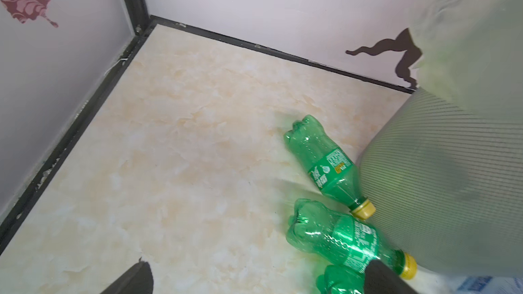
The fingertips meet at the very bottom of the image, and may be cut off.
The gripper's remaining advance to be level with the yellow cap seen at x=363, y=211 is 174 millimetres.
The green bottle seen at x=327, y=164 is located 244 millimetres from the end effector's fingertips.
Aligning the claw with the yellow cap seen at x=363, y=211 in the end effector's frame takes 149 millimetres to the right and 124 millimetres down.
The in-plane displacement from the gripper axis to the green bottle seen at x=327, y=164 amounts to 103 millimetres to the right and 74 millimetres down.
